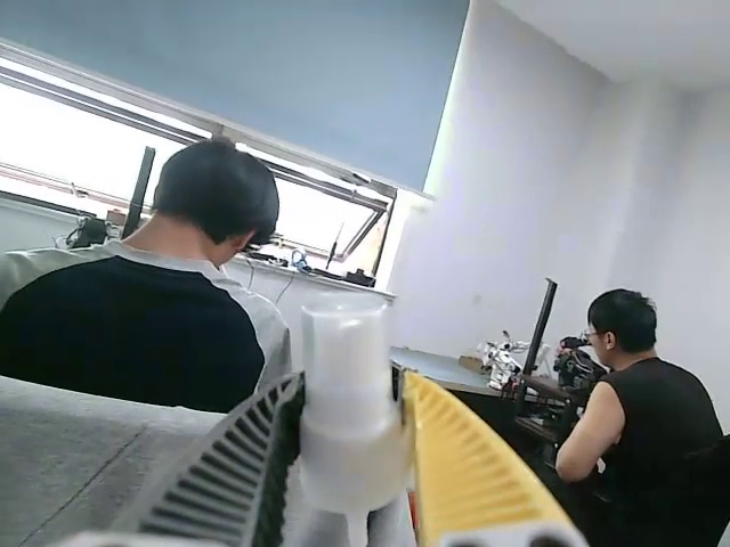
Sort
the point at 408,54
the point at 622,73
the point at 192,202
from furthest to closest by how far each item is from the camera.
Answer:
the point at 622,73
the point at 408,54
the point at 192,202

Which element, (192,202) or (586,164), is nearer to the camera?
(192,202)

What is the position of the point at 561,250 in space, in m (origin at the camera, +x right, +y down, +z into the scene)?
(1.176, -0.156, 3.097)

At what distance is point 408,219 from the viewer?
8.640 feet

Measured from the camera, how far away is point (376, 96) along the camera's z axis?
87.59 inches

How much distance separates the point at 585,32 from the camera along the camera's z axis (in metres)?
2.683

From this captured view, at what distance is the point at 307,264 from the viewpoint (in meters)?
2.348

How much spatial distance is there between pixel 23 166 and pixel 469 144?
2007mm

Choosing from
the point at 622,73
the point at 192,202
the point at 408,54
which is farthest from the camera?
the point at 622,73

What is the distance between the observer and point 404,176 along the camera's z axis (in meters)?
2.345

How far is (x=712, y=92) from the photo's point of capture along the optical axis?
8.945 feet

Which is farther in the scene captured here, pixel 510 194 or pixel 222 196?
pixel 510 194

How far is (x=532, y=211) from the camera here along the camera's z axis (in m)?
2.942

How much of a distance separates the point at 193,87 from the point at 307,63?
461 millimetres

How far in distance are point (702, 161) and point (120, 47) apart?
2.771m

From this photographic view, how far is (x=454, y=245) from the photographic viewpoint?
277.8 centimetres

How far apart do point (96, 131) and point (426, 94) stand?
1.378 metres

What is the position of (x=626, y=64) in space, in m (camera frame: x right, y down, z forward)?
(1.417, -1.151, 2.805)

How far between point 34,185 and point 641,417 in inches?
85.12

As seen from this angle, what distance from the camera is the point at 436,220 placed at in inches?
106.38

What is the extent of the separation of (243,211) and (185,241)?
87 millimetres

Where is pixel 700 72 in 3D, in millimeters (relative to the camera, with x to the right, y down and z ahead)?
(1722, -1049, 2643)

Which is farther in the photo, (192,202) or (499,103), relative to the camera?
(499,103)
